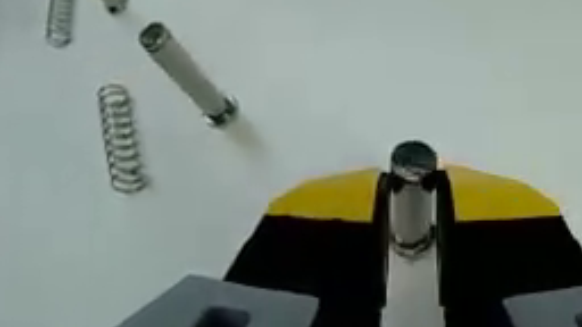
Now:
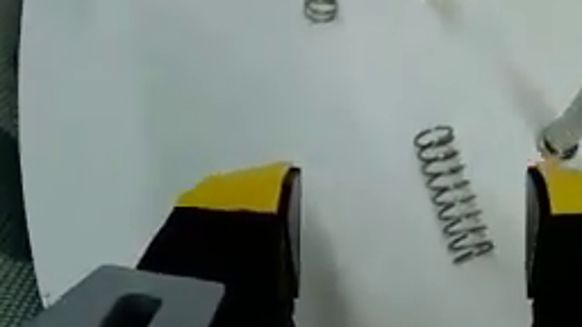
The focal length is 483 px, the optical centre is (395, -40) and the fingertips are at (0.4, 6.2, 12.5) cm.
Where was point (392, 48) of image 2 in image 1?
[200, 194]
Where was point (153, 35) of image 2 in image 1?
[11, 249]
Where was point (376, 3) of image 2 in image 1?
[178, 151]
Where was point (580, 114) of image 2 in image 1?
[392, 212]
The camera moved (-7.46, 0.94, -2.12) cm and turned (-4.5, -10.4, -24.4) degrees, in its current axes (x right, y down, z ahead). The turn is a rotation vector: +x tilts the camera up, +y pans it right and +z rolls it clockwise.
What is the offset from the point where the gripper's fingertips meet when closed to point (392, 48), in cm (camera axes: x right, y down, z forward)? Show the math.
Match in image 1: (200, 194)
Lens distortion: too large to triangulate
Estimated depth ≈ 20.7 cm
Right of the camera = (x − centre x) × depth ÷ focal length = (392 − 395) × 20.7 ÷ 483 = -0.1 cm
Down from the camera = (y − centre y) × depth ÷ focal length = (48 − (-40)) × 20.7 ÷ 483 = 3.8 cm
Offset = (right, down, depth) − fingertips = (-0.1, 3.8, 20.7) − (0.4, 6.2, 12.5) = (-0.5, -2.4, 8.2) cm
Would the fingertips close on that exact spot? no
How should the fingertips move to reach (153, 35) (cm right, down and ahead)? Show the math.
Match in image 1: (11, 249)
Lens distortion: too large to triangulate
Estimated depth ≈ 20.8 cm
Right of the camera ≈ -11.6 cm
Down from the camera ≈ 3.6 cm
Offset = (right, down, depth) − fingertips = (-11.6, 3.6, 20.8) − (0.4, 6.2, 12.5) = (-12.0, -2.6, 8.3) cm
Would the fingertips close on that exact spot? no
